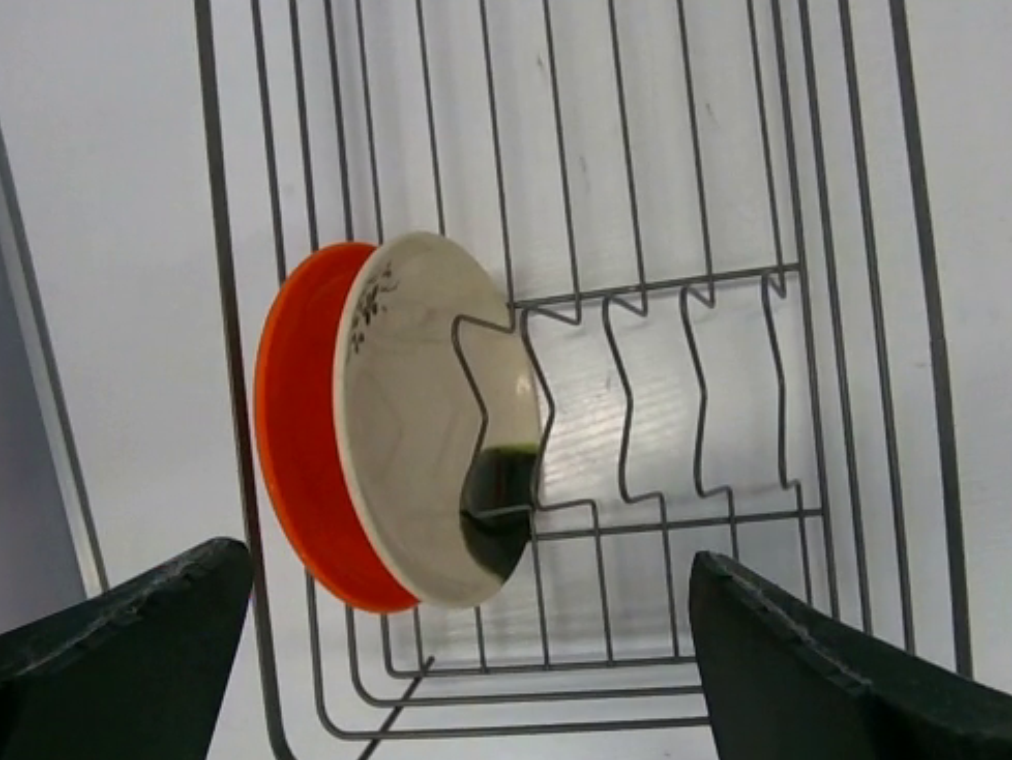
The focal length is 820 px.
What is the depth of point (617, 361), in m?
0.391
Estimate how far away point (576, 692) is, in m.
0.394
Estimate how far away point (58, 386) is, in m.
0.446
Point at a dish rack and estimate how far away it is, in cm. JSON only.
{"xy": [677, 156], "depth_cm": 38.6}
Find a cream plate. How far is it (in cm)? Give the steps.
Position in the image: (425, 495)
Edge pixels: (436, 235), (436, 603)
Apparent size = 603 - 235 = 368 px
Physical size: about 14.1 cm
Distance from the camera = focal length * physical size / apparent size = 820 * 14.1 / 368 = 31.4 cm
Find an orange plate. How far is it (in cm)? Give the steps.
Position in the image: (292, 404)
Edge pixels: (305, 262), (346, 601)
Apparent size = sqrt((346 - 305)^2 + (601 - 262)^2) = 341 px
Physical size: about 12.3 cm
Distance from the camera = focal length * physical size / apparent size = 820 * 12.3 / 341 = 29.6 cm
